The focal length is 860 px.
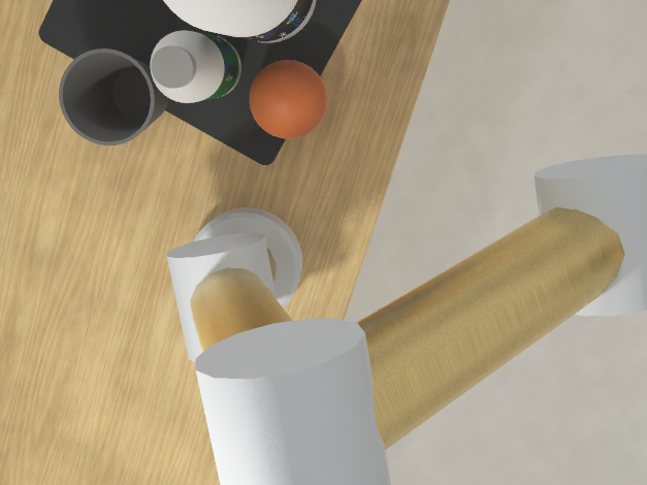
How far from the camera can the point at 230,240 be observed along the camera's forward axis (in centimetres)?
67.6

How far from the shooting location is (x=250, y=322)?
0.480 metres

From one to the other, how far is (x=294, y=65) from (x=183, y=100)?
105 millimetres

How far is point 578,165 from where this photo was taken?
0.532 m

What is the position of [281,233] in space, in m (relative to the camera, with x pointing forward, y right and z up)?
(0.760, -0.037, 0.008)

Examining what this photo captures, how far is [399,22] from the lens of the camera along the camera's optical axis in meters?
0.751

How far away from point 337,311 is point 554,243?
365mm

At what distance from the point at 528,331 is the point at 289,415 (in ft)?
0.510

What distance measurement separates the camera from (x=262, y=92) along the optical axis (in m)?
0.710

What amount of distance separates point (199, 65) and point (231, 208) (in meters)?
0.184

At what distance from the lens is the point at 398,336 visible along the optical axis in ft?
1.323

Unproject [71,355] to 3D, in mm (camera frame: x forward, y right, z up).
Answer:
(830, -240, -108)

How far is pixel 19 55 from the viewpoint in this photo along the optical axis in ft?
2.544

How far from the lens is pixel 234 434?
1.182 feet

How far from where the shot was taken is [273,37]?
685mm

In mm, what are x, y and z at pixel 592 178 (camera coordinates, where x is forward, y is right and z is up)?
(483, 154, 37)
